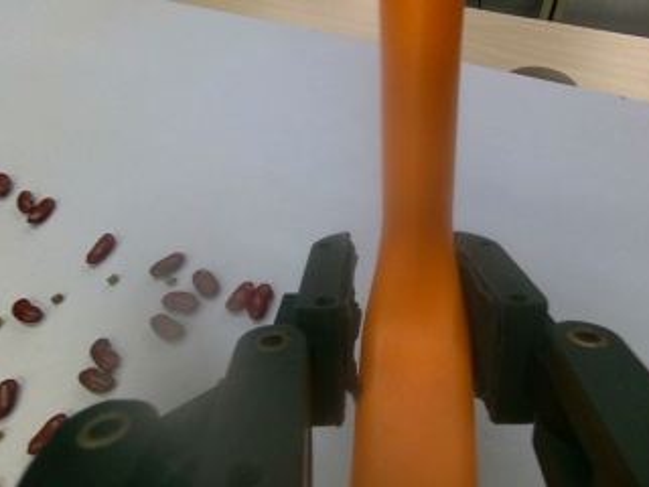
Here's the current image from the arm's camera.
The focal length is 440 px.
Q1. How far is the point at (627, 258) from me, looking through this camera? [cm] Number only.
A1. 17.4

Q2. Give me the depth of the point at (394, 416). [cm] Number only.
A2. 6.9

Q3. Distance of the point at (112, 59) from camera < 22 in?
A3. yes

